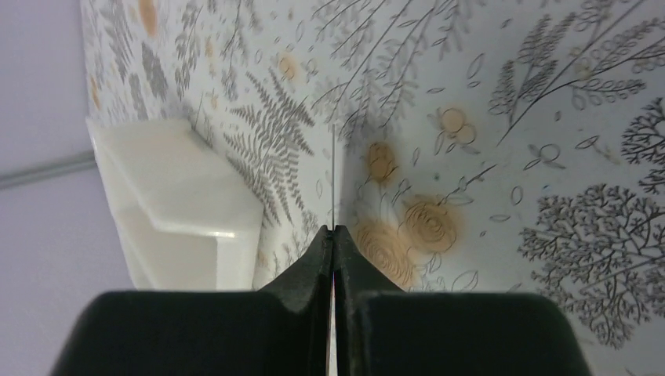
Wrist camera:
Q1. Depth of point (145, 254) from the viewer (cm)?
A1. 32.1

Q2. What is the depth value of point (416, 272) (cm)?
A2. 17.6

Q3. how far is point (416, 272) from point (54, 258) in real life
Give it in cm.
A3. 89.3

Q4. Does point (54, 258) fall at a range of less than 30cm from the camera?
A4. no

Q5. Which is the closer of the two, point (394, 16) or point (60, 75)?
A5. point (394, 16)

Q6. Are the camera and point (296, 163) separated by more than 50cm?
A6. no

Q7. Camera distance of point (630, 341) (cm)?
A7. 11.5

